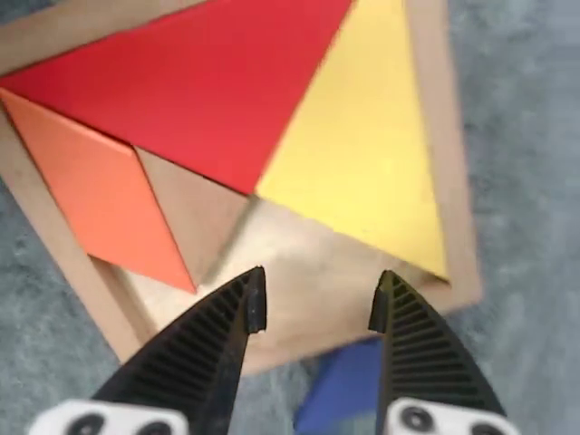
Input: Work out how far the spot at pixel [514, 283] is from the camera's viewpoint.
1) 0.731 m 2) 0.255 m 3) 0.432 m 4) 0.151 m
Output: 4) 0.151 m
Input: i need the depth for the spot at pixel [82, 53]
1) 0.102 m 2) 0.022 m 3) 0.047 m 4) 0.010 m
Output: 1) 0.102 m
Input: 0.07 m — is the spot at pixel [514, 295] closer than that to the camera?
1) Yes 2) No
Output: 2) No
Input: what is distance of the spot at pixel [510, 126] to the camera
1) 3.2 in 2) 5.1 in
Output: 2) 5.1 in
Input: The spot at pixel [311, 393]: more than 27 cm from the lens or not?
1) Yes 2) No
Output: 2) No
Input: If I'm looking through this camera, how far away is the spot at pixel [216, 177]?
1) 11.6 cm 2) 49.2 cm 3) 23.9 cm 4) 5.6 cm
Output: 1) 11.6 cm
